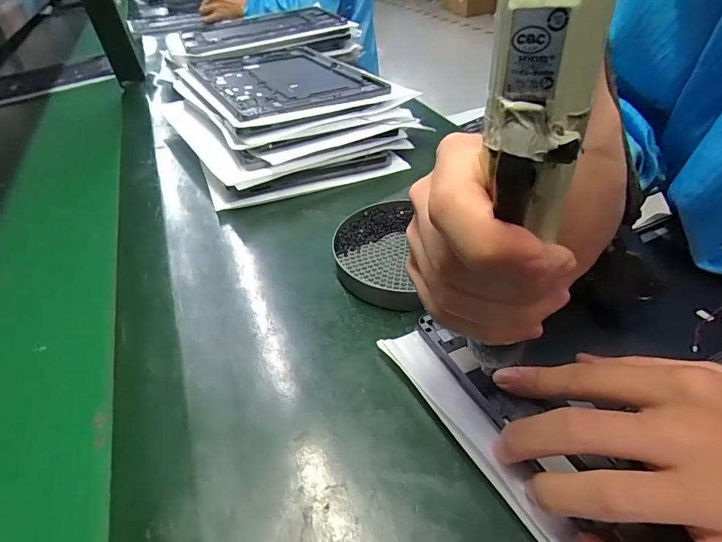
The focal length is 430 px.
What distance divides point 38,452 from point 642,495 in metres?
0.744

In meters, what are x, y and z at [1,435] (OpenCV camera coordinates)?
(-0.508, 0.232, 0.579)

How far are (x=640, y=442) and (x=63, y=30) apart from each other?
1.989 meters

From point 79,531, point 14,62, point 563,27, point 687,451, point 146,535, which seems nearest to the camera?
point 563,27

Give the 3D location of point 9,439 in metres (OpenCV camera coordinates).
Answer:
(-0.499, 0.239, 0.582)

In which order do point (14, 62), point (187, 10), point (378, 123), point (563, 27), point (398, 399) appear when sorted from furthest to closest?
1. point (14, 62)
2. point (187, 10)
3. point (378, 123)
4. point (398, 399)
5. point (563, 27)

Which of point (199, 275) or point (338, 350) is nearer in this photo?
point (338, 350)

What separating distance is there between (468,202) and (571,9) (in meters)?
0.058

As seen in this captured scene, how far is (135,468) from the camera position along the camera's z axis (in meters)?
0.211

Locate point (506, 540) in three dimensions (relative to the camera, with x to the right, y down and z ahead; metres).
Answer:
(0.063, 0.117, 0.183)

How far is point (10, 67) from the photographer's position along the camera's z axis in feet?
5.135

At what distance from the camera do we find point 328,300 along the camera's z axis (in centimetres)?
30.6

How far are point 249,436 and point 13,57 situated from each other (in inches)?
78.28

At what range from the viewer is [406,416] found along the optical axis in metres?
0.234

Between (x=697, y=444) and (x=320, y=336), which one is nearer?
(x=697, y=444)

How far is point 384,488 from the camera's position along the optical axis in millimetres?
204

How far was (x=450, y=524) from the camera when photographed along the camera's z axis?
0.623ft

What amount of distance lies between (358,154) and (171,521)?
13.82 inches

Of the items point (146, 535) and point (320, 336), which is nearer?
point (146, 535)

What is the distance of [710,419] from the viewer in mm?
169

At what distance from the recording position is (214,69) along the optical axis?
0.556 meters

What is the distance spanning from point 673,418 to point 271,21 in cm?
79.7

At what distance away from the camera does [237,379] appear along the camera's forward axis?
0.252 meters
